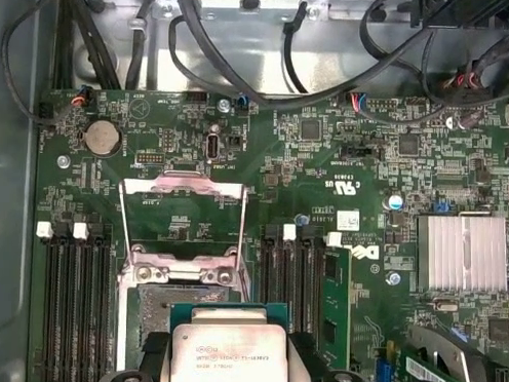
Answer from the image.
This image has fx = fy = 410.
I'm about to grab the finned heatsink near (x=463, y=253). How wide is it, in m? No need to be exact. Probably around 0.05 m.
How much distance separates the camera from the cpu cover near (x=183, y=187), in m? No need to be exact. The cpu cover near (x=183, y=187) sits about 0.24 m away.
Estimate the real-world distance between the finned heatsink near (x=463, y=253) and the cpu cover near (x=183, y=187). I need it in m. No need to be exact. I get 0.16 m.
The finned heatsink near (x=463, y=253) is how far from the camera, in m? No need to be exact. Approximately 0.22 m.
